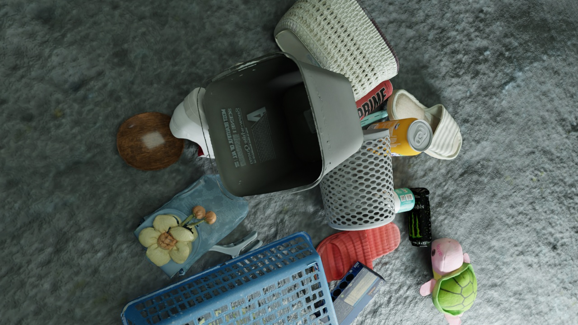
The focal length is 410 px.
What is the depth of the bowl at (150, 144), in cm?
73.2
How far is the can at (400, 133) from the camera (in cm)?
90.6
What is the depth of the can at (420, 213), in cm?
99.2
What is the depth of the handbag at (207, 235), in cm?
71.6
